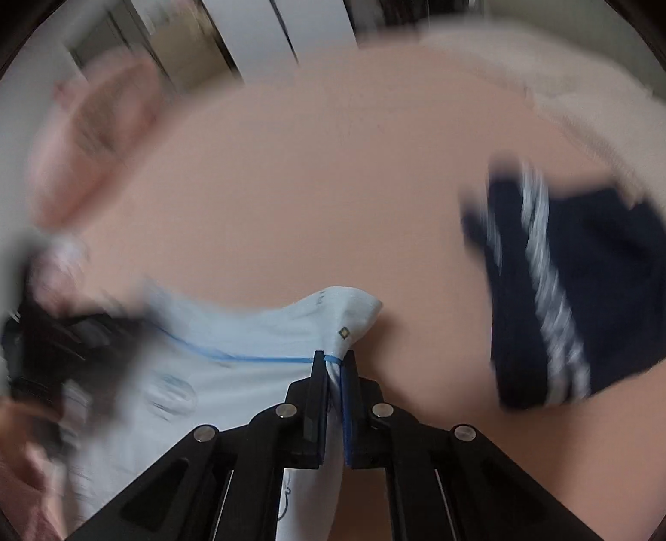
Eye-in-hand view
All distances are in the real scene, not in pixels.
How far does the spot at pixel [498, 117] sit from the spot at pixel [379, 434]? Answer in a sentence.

The distance from the spot at pixel [379, 434] to the spot at pixel [498, 117] is 0.296 metres.

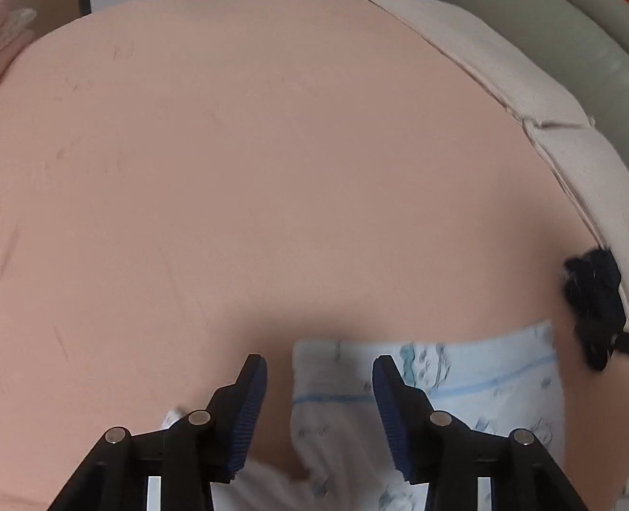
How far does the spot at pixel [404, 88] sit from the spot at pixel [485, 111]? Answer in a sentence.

The distance from the spot at pixel [485, 111] to the spot at pixel [404, 88] is 0.187 metres.

